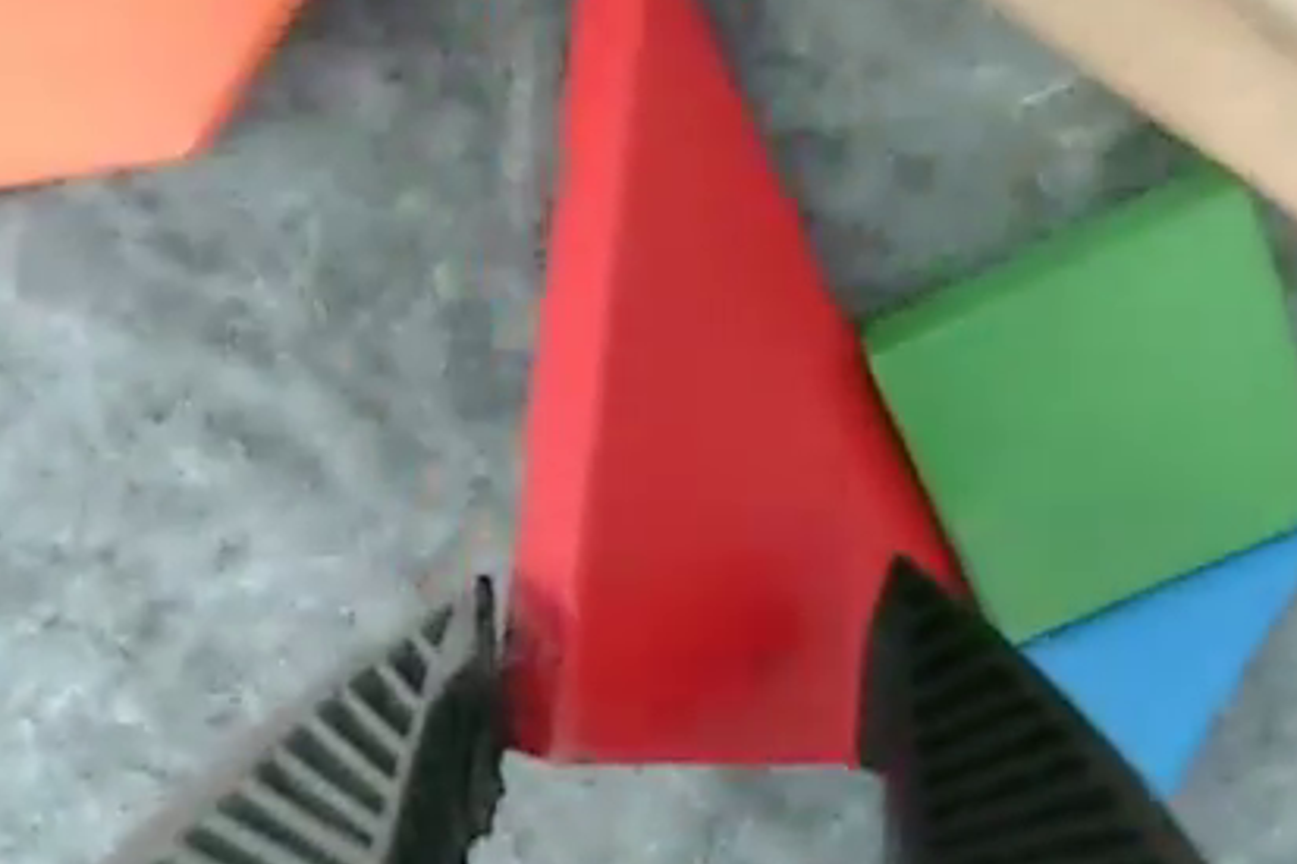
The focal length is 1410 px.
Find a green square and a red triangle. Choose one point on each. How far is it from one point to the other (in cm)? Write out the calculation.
Green square: pixel (1103, 403), depth ≈ 13.3 cm
Red triangle: pixel (679, 485), depth ≈ 12.0 cm
Offset across the image ≈ 4.1 cm
Depth offset = 13.3 - 12.0 = 1.3 cm
Total distance = √(offset across the image² + depth offset²) = √(4.1² + 1.3²) = 4.3 cm
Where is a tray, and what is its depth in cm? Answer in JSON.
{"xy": [1276, 45], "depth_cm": 12.5}
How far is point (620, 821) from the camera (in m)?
0.162
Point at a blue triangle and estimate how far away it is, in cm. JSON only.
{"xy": [1182, 655], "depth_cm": 14.6}
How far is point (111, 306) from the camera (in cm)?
13.4
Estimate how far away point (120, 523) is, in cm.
14.4
